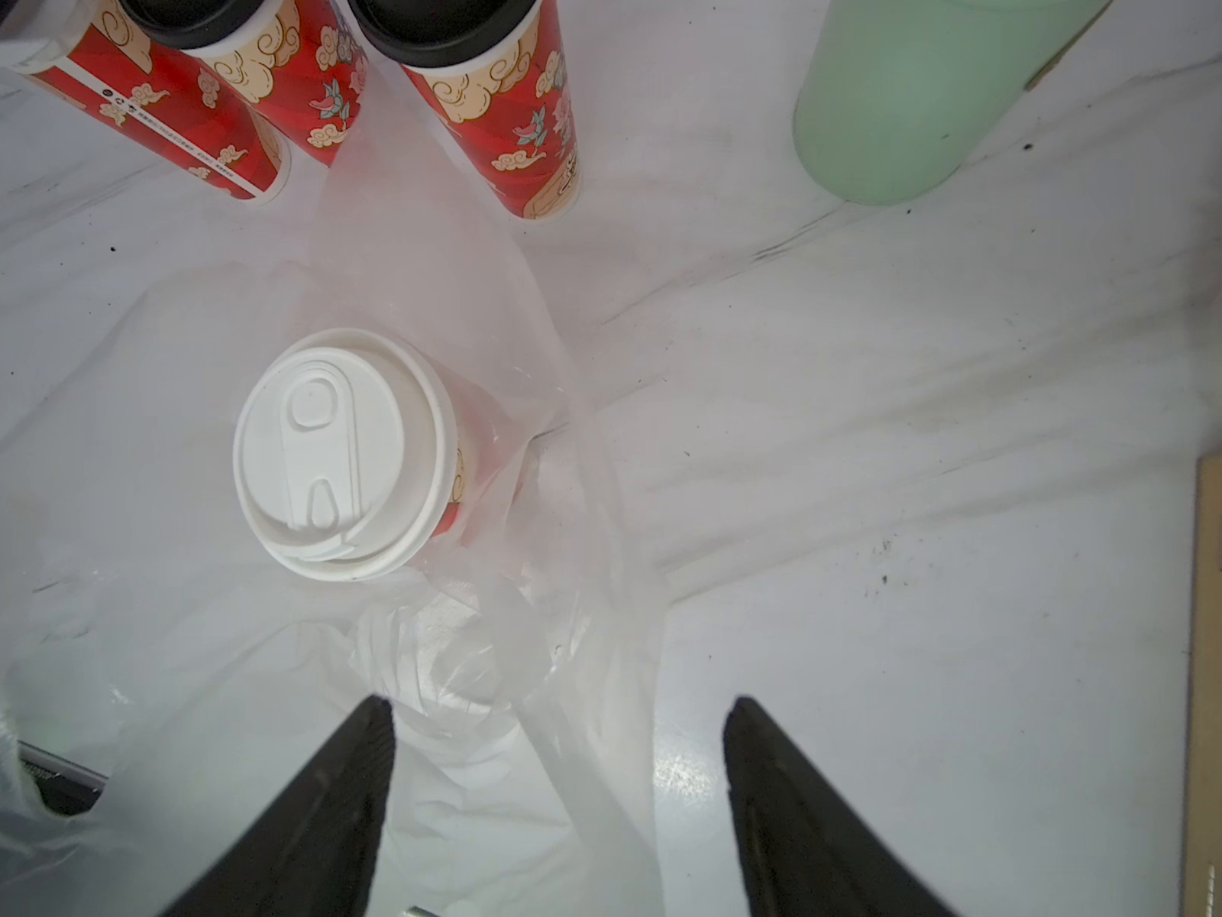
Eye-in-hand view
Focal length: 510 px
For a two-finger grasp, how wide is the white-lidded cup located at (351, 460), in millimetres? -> 83 millimetres
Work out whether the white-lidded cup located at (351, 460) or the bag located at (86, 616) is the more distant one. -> The bag
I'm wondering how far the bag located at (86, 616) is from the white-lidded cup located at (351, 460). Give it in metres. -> 0.415 metres
